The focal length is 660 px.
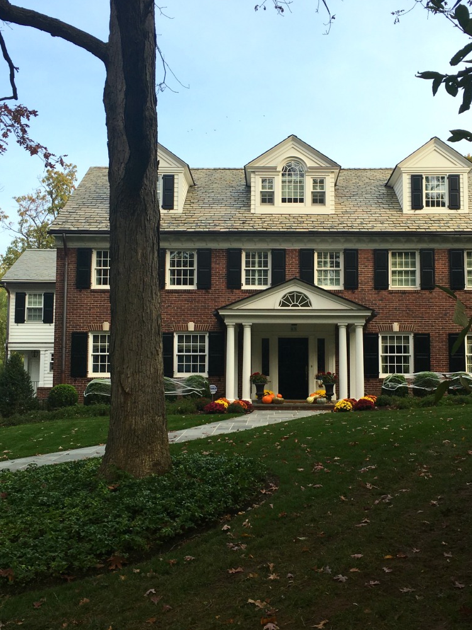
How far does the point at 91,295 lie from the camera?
73.9 ft

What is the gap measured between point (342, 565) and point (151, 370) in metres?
3.83

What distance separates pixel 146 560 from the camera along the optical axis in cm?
644

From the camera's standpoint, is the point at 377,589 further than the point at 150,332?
No

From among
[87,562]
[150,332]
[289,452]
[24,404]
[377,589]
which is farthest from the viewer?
[24,404]

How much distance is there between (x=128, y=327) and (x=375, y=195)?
58.7ft

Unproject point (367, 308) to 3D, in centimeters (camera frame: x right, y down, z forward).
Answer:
(419, -21, 2075)

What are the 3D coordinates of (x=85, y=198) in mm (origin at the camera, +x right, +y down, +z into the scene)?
(-5473, -4223, 24335)

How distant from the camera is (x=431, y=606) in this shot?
487 cm

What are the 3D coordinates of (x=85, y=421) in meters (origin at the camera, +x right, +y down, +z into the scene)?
(-3.82, 2.71, 16.88)

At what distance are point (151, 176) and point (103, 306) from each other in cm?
1398

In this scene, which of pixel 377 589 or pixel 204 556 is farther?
pixel 204 556

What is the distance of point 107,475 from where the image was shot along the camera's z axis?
8304mm

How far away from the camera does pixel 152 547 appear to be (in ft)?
21.9

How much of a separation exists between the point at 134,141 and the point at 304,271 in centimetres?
1506

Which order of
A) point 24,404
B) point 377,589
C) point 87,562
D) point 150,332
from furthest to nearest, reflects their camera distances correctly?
1. point 24,404
2. point 150,332
3. point 87,562
4. point 377,589

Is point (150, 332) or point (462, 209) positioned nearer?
point (150, 332)

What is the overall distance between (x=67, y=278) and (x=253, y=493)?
1603cm

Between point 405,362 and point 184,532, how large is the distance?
16.3 metres

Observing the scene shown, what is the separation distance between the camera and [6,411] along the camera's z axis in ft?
67.4

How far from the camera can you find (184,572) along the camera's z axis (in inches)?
235

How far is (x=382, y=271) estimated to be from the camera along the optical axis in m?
22.4

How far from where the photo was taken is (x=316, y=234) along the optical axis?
22.4 m
